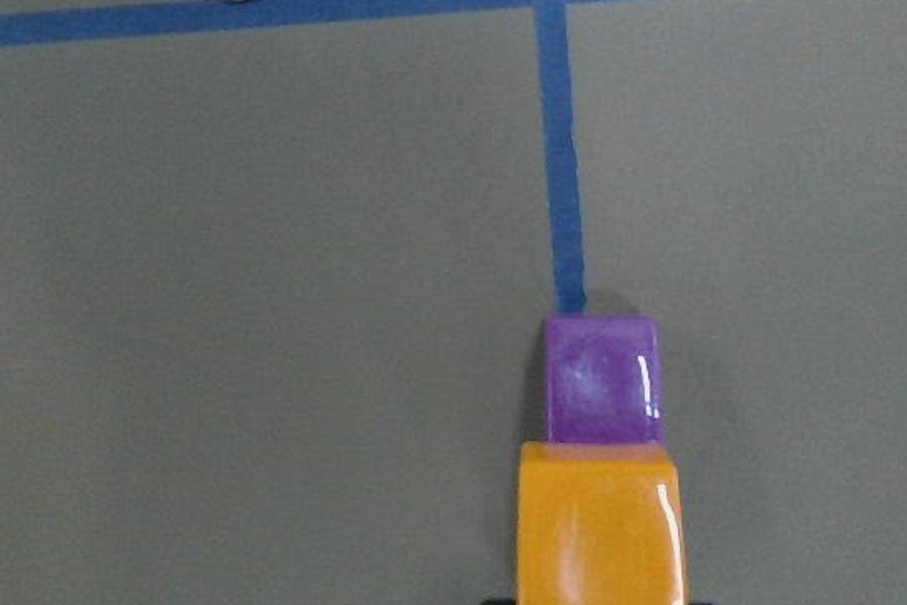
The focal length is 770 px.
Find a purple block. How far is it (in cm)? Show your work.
Position in the image: (602, 386)
Opposite edges: (545, 380), (660, 380)
Span in the image = 660 - 545 = 115 px
Real span ≈ 3.2 cm
Distance = focal length × real span / span in the image = 770 × 3.2 / 115 = 21.4 cm
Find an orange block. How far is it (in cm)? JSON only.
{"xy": [602, 538], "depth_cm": 15.2}
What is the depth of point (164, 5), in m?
0.24
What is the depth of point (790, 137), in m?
0.24
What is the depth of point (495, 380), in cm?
23.4
